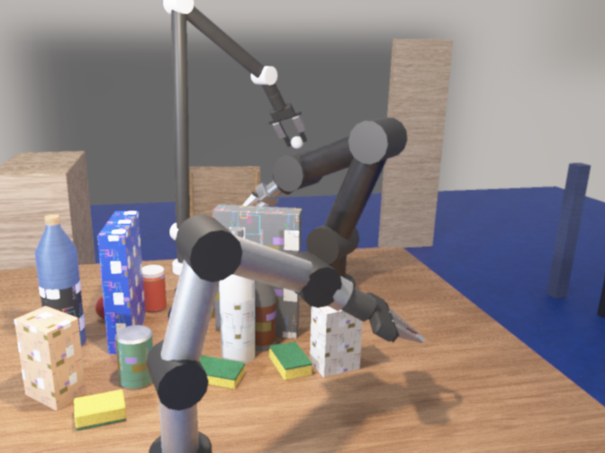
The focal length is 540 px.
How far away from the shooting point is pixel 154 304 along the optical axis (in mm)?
1388

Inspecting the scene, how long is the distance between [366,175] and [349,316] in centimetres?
41.4

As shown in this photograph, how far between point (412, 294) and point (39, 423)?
1017 millimetres

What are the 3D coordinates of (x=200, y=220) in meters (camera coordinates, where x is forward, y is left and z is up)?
(0.787, 0.151, 0.009)

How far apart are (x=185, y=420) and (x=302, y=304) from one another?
0.687 meters

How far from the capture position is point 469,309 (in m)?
1.482

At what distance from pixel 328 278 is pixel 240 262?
229 millimetres

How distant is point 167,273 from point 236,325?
22.98 inches

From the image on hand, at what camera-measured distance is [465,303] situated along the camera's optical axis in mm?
1519

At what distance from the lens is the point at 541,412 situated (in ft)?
3.484

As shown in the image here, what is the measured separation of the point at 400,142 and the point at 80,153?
1688 millimetres

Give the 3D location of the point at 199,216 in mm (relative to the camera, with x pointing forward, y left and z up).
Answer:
(810, 157, 16)

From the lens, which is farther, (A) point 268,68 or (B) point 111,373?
(A) point 268,68

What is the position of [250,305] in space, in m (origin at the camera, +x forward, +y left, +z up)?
(1.149, 0.111, -0.169)

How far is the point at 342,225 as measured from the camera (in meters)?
1.456

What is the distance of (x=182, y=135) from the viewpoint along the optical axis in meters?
1.534

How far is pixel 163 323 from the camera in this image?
1344mm

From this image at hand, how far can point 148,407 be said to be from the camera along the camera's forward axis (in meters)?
1.016

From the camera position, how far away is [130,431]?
94.8cm
